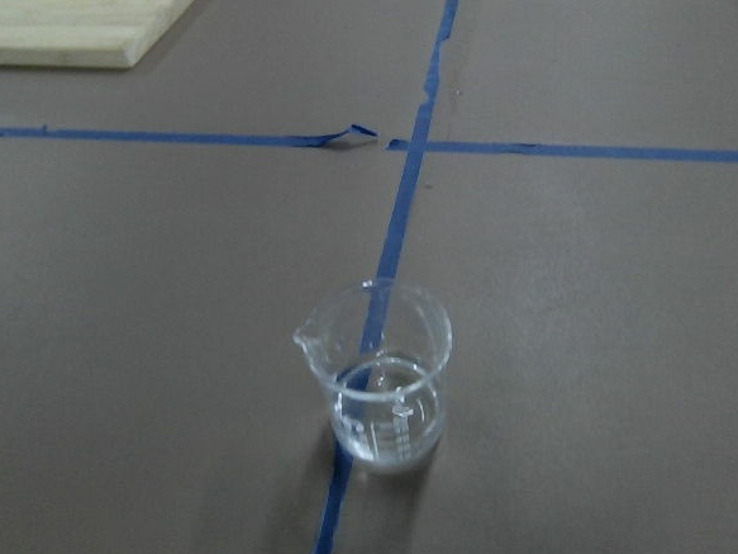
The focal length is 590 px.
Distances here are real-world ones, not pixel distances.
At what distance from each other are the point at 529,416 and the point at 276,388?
10.8 centimetres

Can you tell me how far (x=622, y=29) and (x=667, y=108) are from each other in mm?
100

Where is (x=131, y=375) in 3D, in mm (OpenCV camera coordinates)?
(-110, 46, 269)

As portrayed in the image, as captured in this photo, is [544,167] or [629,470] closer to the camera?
[629,470]

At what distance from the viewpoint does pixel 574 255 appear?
0.29m

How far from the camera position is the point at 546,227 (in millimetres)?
305

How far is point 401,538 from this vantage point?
211 millimetres

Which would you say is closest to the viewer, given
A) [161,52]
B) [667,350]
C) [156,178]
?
[667,350]

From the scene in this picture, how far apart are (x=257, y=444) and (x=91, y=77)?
35.7 cm

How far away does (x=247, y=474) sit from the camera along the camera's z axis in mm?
232

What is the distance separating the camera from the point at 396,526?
21.3 centimetres

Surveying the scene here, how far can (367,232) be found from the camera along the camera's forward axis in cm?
31.5

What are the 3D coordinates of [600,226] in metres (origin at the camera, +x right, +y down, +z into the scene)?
(0.119, -0.026, 0.302)

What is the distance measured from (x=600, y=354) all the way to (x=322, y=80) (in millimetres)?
276

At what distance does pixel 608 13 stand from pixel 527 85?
115 millimetres

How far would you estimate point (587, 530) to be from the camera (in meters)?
0.21

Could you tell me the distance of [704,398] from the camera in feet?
0.77

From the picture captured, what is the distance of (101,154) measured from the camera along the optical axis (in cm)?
38.8

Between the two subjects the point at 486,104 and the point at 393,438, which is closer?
the point at 393,438

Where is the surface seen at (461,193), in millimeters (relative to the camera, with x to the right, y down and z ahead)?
(52, -47, 328)

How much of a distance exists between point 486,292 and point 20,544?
8.70 inches

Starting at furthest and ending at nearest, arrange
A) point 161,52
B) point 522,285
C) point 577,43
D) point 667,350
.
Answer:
point 161,52
point 577,43
point 522,285
point 667,350

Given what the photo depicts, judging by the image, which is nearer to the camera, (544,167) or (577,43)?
(544,167)
